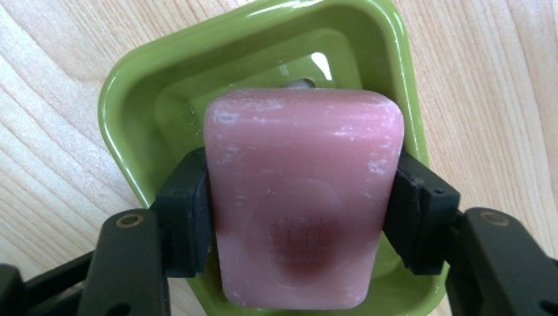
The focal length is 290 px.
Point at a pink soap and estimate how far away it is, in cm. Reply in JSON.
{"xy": [303, 145], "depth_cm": 7.3}
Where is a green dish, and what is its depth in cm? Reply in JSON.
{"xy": [332, 42], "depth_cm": 10.3}
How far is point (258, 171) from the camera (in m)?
0.076
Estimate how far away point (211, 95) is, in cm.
10.9
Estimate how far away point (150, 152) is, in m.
0.092
